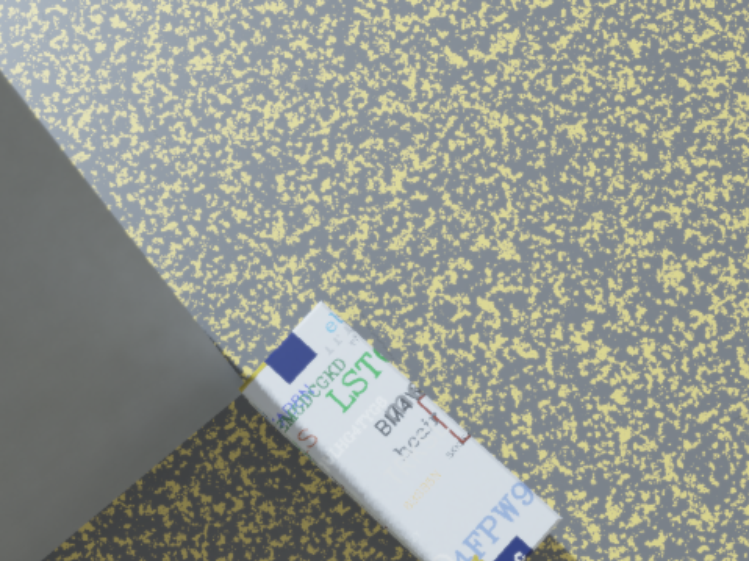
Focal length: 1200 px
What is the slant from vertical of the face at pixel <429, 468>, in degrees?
90

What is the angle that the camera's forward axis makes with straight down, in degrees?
13

